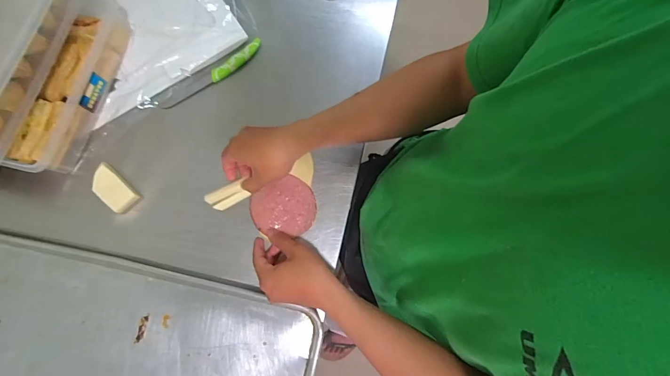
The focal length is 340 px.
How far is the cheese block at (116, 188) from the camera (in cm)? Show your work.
Edges: (94, 172), (132, 208)
True span across the view: about 8.0 cm
Span in the image = sqrt((132 - 94)^2 + (208 - 172)^2) = 52 px
Depth = focal length * true span / span in the image = 340 * 8.0 / 52 = 52.3 cm
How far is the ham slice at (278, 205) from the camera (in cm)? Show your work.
Edges: (249, 205), (316, 205)
True span across the view: about 10.3 cm
Span in the image = 316 - 249 = 67 px
Depth = focal length * true span / span in the image = 340 * 10.3 / 67 = 52.3 cm
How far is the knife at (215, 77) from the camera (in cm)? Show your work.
Edges: (167, 109), (262, 42)
True span across the view: about 19.1 cm
Span in the image = sqrt((262 - 167)^2 + (109 - 42)^2) = 116 px
Depth = focal length * true span / span in the image = 340 * 19.1 / 116 = 56.0 cm
